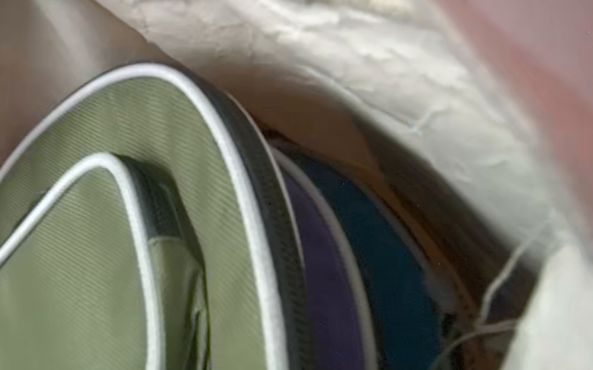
### What distance separates the spot at pixel 53,215 from the camera?
A: 64.0 centimeters
B: 7.1 centimeters
C: 14.8 centimeters
D: 30.8 centimeters
C

### How much is the distance from the spot at pixel 341,41 to the spot at pixel 203,99?
A: 7.1 centimeters
B: 3.4 centimeters
B

### Along the viewing direction, how far away is the spot at pixel 193,93?
A: 3.2 centimeters
B: 11.8 centimeters
C: 6.2 centimeters
D: 22.7 centimeters
B

### For the spot at pixel 267,342 and the spot at pixel 256,21, whose distance to the camera is larger?
A: the spot at pixel 256,21
B: the spot at pixel 267,342
A

